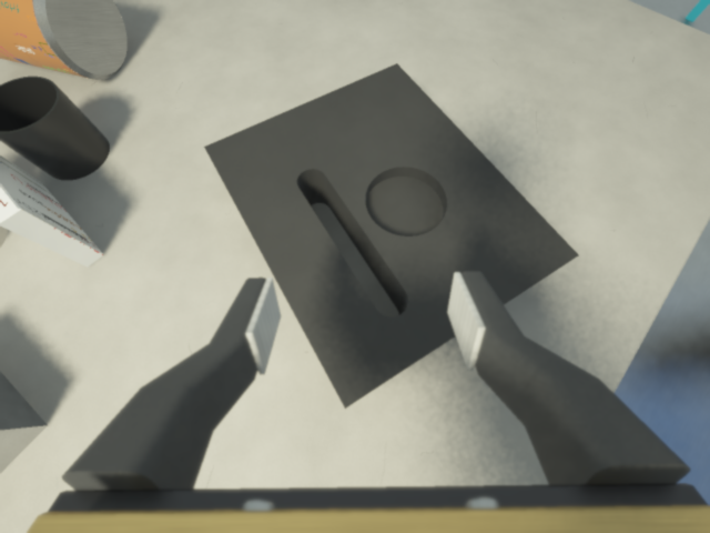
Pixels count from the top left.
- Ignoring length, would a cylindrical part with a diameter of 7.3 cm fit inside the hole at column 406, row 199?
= No.
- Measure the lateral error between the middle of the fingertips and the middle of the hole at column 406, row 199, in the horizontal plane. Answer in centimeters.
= 8.1
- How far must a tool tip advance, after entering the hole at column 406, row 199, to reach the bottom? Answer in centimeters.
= 0.9
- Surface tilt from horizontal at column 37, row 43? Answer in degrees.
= 79
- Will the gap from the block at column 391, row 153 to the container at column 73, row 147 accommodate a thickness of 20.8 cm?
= No.
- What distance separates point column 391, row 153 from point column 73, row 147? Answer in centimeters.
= 22.1
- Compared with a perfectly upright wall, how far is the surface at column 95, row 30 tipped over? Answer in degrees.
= 0
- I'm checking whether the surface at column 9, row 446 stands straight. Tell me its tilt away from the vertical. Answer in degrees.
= 0
